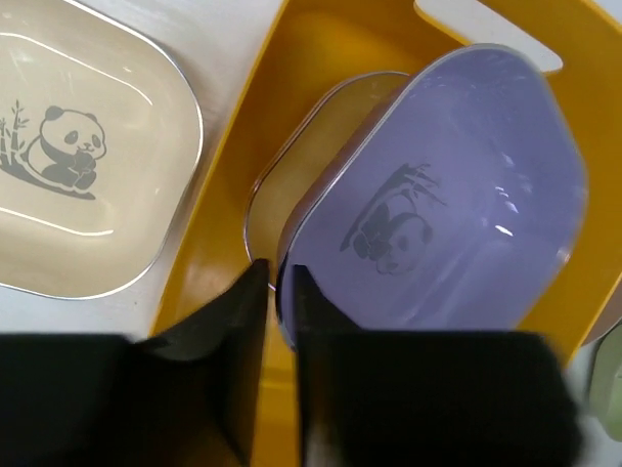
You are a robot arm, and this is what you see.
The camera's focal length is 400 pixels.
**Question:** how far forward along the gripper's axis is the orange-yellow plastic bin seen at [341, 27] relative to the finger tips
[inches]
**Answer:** Close to 5.9 inches.

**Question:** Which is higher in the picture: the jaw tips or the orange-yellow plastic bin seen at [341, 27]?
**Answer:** In the picture, the orange-yellow plastic bin seen at [341, 27] appears higher than the jaw tips.

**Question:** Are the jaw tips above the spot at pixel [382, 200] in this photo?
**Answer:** No.

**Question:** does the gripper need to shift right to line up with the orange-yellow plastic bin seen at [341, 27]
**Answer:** yes

